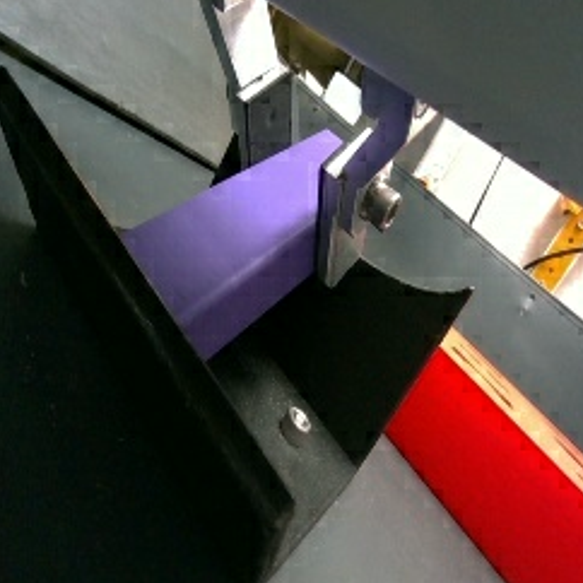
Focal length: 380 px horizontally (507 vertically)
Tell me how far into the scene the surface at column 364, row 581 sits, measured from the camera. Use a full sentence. From the viewpoint of this photo, the surface at column 364, row 581 is 11.9cm away.
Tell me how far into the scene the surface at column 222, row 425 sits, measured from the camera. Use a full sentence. From the viewpoint of this photo, the surface at column 222, row 425 is 6.5cm away.
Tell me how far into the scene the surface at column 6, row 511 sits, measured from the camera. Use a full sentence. From the viewpoint of this photo, the surface at column 6, row 511 is 6.7cm away.
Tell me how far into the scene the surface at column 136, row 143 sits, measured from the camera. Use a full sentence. From the viewpoint of this photo, the surface at column 136, row 143 is 30.0cm away.
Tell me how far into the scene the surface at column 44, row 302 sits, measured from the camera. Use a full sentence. From the viewpoint of this photo, the surface at column 44, row 302 is 11.0cm away.
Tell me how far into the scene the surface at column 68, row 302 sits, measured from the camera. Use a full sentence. From the viewpoint of this photo, the surface at column 68, row 302 is 11.7cm away.
